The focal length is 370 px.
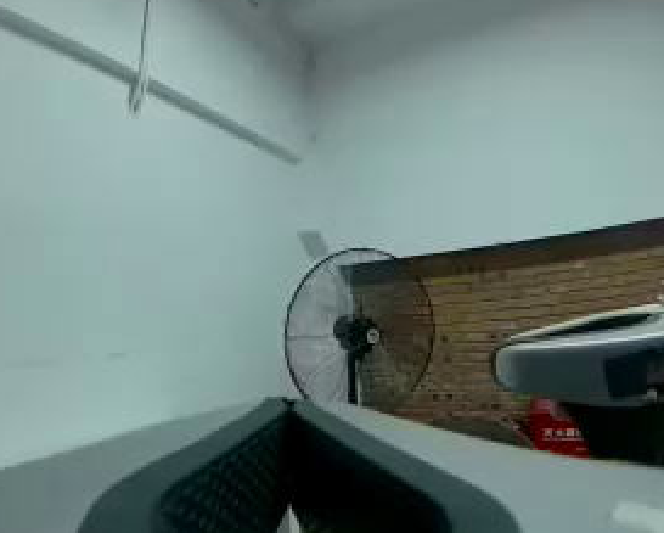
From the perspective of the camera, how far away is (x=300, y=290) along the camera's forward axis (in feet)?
5.263

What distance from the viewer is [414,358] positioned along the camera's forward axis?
5.422ft

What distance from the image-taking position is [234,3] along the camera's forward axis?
1.727 metres

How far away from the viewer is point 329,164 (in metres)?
2.331

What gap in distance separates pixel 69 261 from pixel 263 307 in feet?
3.420

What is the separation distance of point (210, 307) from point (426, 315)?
96.3cm

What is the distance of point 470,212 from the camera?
196.3 centimetres

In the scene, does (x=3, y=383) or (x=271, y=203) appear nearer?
(x=3, y=383)

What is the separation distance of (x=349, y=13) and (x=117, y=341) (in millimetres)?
2352

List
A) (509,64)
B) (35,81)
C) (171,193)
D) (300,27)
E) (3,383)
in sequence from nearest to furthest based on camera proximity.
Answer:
(3,383) < (35,81) < (171,193) < (509,64) < (300,27)

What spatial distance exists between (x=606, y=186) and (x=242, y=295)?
1.928 metres

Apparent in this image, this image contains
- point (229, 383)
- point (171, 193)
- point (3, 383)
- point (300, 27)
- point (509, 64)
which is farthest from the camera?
point (300, 27)

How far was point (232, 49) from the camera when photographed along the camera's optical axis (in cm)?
170.5

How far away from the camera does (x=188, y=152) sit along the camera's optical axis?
4.848 ft

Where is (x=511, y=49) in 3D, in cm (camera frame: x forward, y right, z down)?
(185.5, 108.4, -122.7)

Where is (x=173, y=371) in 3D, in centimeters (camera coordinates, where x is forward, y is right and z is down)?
(133.1, -60.6, 42.0)

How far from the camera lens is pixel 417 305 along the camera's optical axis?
1.681 meters

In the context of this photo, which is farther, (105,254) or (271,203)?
(271,203)

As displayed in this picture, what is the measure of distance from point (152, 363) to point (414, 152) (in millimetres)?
1773

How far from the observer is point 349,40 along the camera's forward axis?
2.329 meters

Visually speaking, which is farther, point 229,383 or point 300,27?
point 300,27

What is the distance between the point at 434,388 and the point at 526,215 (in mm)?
1117

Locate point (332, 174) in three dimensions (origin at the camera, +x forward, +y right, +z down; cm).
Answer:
(232.3, 0.7, -59.6)
